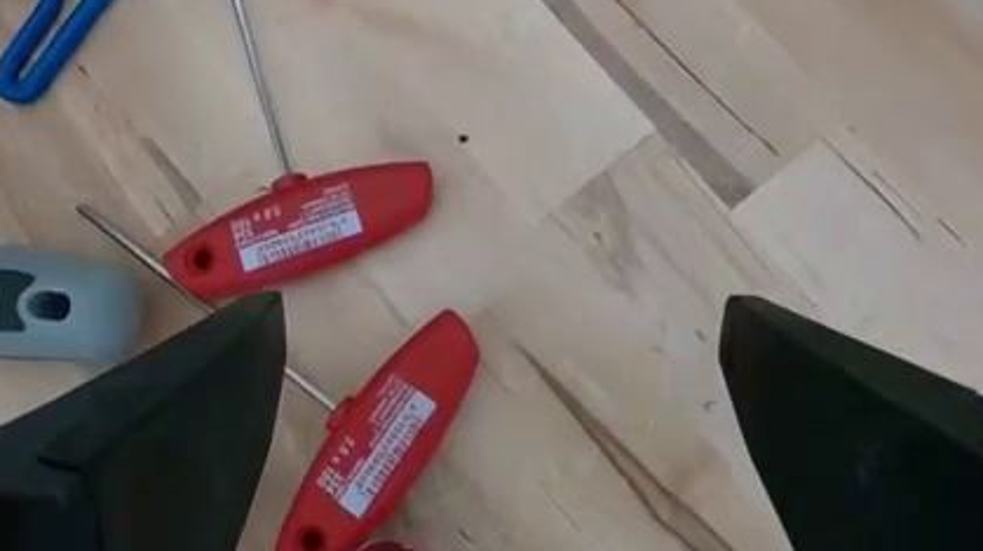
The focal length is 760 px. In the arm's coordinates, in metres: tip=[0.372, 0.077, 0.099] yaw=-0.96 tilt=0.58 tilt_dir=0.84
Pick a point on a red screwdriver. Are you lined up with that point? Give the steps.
Red screwdriver: pixel (324, 216)
Going straight down, the gripper lands at: (529, 332)
Gap right in the picture ≈ -0.053 m
Gap up in the picture ≈ 0.031 m
Picture right, in the arm's axes = (cos(yaw), sin(yaw)) = (cos(-0.96), sin(-0.96)) = (0.574, -0.819)
Picture up, in the arm's axes = (-sin(yaw), cos(yaw)) = (0.819, 0.574)
Move = gap right · picture right + gap up · picture up = -0.053 · (0.574, -0.819) + 0.031 · (0.819, 0.574) = (-0.005, 0.061) m
New position = tip + move = (0.372, 0.077) + (-0.005, 0.061) = (0.367, 0.138) m
Length of the move = √((-0.005)² + 0.061²) = 0.061 m
Lined up (within 0.02 m)? 0.061 ≥ 0.02, so no
